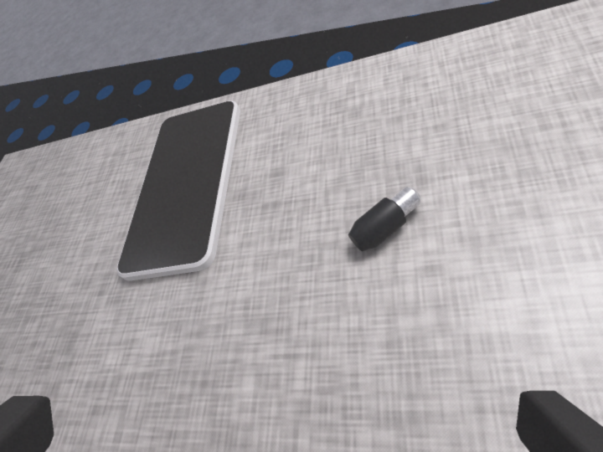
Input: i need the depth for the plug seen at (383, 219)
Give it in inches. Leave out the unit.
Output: 8.2
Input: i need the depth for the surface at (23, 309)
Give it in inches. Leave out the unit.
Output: 11.5
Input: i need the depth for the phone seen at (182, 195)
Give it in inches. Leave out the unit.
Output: 11.2
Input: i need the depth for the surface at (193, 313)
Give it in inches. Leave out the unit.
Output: 9.4
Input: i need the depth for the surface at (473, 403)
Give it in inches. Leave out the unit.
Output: 6.6
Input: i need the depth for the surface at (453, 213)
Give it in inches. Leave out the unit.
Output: 8.5
